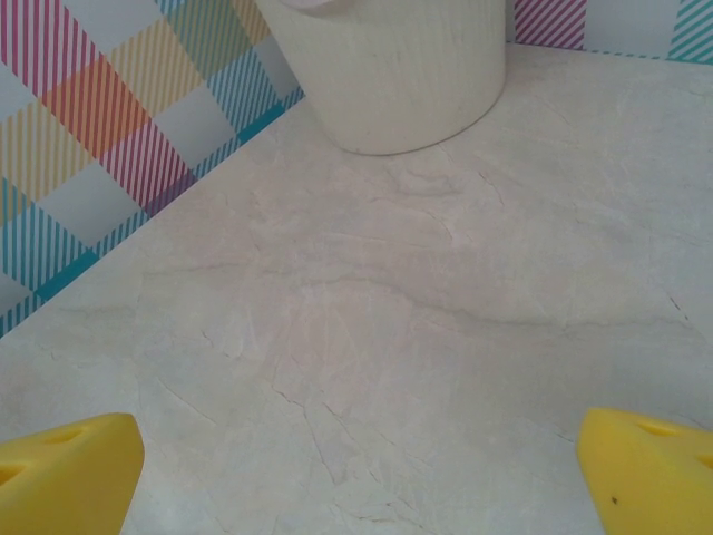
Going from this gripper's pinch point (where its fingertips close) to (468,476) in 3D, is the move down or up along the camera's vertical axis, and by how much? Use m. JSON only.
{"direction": "down", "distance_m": 0.086}

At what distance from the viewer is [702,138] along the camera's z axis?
348 millimetres

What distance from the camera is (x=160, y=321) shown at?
1.402ft

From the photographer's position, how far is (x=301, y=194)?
48.1 centimetres

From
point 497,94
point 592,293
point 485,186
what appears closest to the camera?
point 592,293

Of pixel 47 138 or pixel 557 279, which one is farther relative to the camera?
pixel 47 138

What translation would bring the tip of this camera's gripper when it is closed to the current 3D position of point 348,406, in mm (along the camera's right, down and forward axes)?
(-4, 61, 214)

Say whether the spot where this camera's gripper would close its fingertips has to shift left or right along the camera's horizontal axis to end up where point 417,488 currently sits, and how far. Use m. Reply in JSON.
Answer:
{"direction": "right", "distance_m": 0.038}

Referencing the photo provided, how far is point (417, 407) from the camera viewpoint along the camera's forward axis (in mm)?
290

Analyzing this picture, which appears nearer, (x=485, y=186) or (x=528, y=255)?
(x=528, y=255)

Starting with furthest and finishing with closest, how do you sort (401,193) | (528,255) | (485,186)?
(401,193) → (485,186) → (528,255)

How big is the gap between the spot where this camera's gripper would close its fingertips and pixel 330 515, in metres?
0.209

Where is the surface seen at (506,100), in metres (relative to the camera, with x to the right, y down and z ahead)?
(0.165, -0.179, 0.463)

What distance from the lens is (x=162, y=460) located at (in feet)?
1.081

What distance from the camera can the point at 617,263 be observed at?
306 millimetres

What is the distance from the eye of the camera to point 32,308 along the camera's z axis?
22.64 inches

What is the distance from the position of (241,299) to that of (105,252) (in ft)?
1.027

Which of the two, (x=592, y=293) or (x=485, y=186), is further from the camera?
(x=485, y=186)

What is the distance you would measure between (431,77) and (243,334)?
0.285m

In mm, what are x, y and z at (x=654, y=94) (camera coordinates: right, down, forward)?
(277, -160, 397)

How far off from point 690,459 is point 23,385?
54.1cm

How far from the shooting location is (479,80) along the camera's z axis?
426mm

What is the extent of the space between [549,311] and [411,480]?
0.479 ft

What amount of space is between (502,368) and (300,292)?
7.23 inches

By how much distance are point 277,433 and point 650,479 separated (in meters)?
0.274

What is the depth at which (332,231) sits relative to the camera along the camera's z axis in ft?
1.396

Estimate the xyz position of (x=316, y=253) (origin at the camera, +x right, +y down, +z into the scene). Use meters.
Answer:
(-0.032, -0.015, 0.413)
